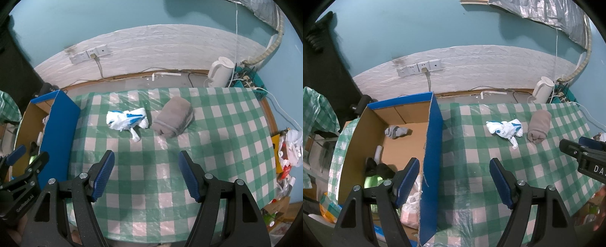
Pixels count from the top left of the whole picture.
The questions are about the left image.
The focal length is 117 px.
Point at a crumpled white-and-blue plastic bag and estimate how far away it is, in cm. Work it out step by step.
Location: (127, 120)
Edge pixels: (109, 128), (148, 123)
Size in pixels = sqrt((148 - 109)**2 + (128 - 123)**2) = 39 px
Physical size ~ 9.2 cm
Depth = focal length * physical size / size in pixels = 117 * 9.2 / 39 = 27.6 cm
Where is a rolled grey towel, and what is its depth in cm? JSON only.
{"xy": [173, 118], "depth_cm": 24.3}
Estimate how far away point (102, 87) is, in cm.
90.8
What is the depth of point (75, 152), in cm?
27.8
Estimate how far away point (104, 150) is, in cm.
27.6
